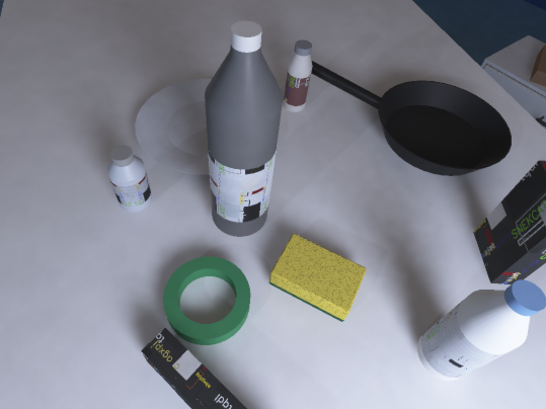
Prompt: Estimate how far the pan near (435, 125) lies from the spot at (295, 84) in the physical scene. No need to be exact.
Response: approx. 29 cm

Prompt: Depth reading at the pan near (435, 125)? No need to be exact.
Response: approx. 78 cm

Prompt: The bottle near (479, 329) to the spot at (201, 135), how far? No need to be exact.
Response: approx. 52 cm

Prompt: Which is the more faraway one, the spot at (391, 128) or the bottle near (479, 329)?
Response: the spot at (391, 128)

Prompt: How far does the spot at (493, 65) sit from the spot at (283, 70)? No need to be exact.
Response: approx. 91 cm

